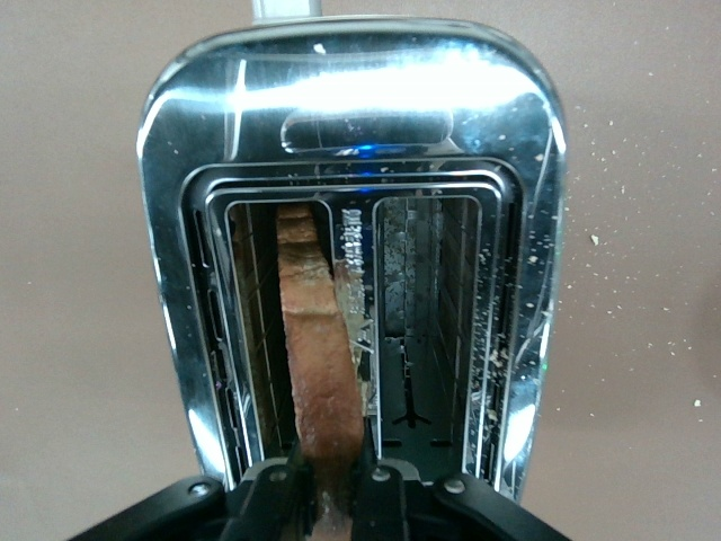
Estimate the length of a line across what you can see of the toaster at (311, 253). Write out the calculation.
Physical span ~ 14.1 cm
Opposite edges: (152, 248), (557, 261)
Span in the image = sqrt((557 - 152)**2 + (261 - 248)**2) = 405 px
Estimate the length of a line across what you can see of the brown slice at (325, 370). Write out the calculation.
Physical span ~ 1.9 cm
Opposite edges: (291, 374), (352, 367)
Span in the image = sqrt((352 - 291)**2 + (374 - 367)**2) = 61 px
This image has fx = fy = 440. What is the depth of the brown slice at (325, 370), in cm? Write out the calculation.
Distance from the camera = focal length * physical span / span in the image = 440 * 1.9 / 61 = 13.7 cm
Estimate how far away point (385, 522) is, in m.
0.09
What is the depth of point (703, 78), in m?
0.29
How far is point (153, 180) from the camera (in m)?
0.14
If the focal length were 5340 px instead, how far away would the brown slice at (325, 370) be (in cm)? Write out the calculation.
Distance from the camera = focal length * physical span / span in the image = 5340 * 1.9 / 61 = 166.3 cm
